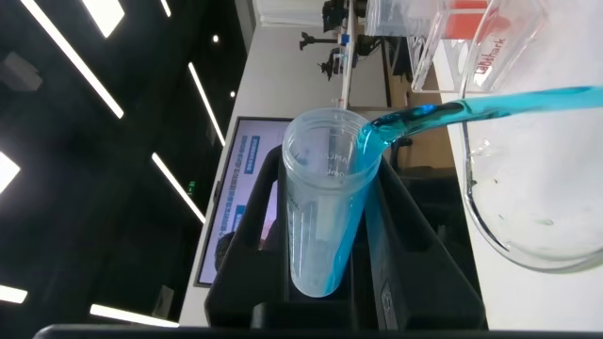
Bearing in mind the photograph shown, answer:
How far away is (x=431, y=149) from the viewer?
7.946ft

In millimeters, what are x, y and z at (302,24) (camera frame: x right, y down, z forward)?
(102, -2218, 4659)

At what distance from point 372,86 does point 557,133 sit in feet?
14.365

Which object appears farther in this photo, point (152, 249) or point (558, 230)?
point (152, 249)

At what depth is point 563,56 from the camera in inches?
7.69

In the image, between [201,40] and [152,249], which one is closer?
[152,249]

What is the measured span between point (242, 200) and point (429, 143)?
180.2 cm

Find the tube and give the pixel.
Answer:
[325, 208]

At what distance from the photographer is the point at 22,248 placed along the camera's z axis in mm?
3103

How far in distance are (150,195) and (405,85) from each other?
3.909 m

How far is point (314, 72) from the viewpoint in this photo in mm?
4153

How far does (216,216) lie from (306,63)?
248.6cm

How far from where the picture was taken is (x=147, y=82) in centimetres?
431.5

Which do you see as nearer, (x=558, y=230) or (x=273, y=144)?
(x=558, y=230)

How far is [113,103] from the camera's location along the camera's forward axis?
3840mm

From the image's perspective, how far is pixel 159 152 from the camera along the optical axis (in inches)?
186.08

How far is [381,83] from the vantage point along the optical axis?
14.253ft

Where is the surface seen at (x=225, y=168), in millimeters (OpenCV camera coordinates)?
(-756, -2, 3262)
